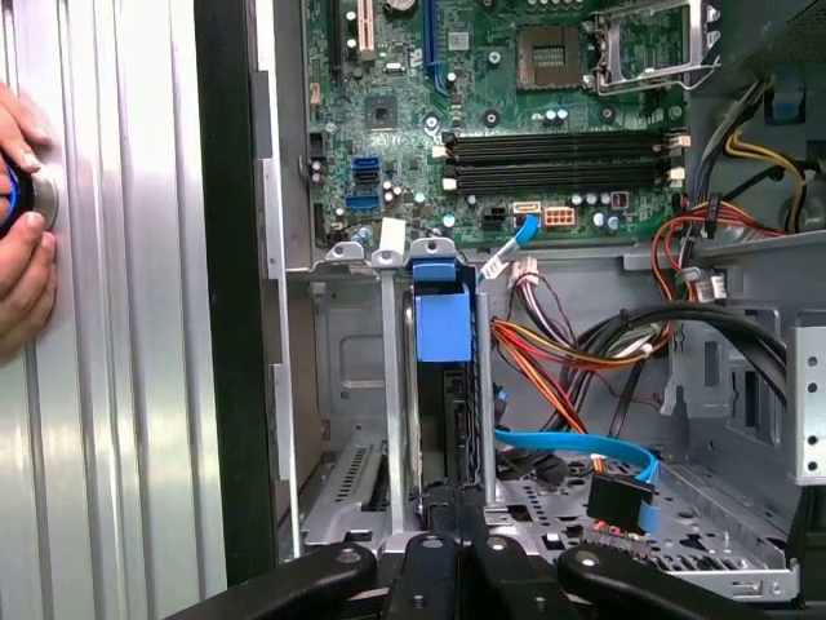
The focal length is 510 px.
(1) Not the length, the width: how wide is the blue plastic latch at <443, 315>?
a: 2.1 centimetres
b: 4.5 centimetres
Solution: a
